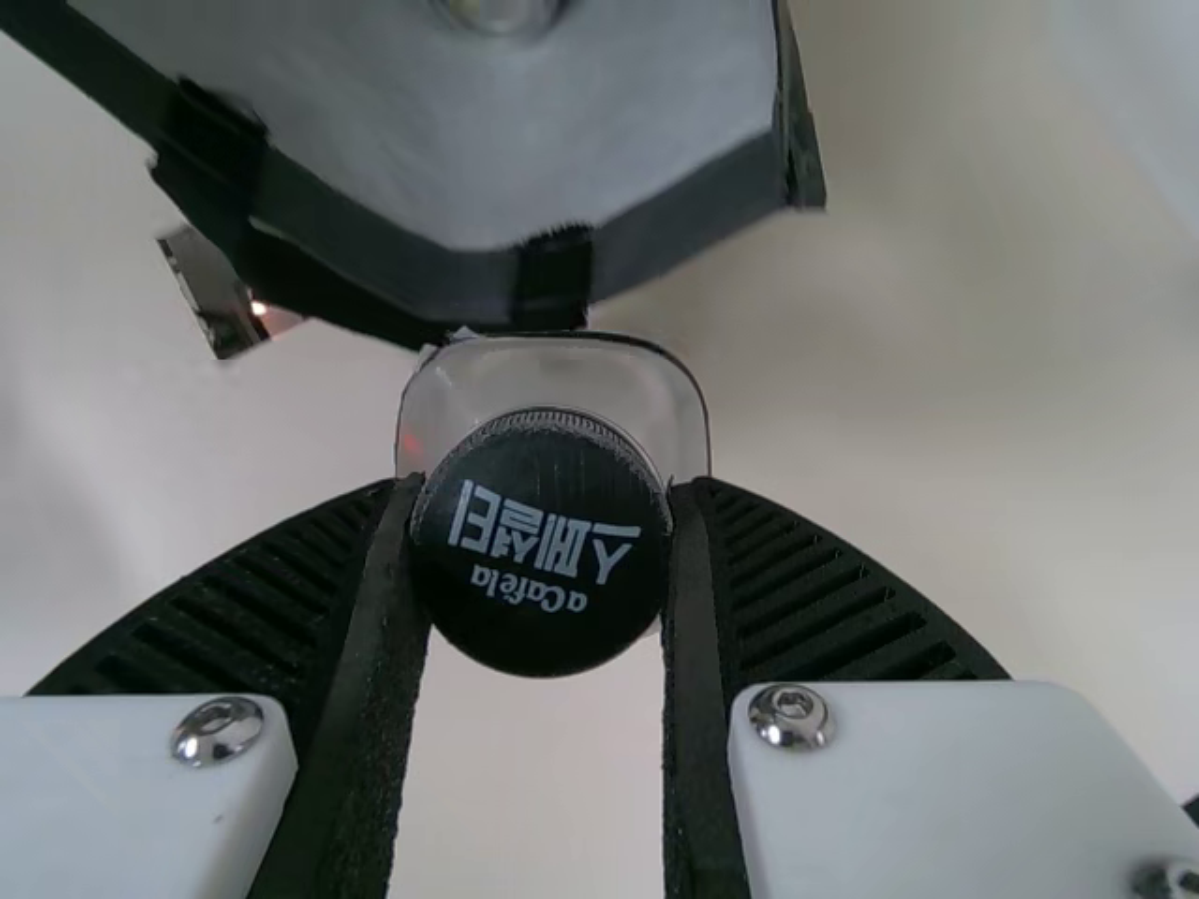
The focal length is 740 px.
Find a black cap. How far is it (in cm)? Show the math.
Position in the image: (544, 515)
Opposite edges: (413, 542), (667, 542)
Span in pixels = 667 − 413 = 254 px
True span ≈ 3.6 cm
Depth = focal length × true span ÷ span in pixels = 740 × 3.6 ÷ 254 = 10.5 cm
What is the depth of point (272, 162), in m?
0.214
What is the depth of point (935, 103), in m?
0.365
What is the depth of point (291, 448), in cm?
33.1
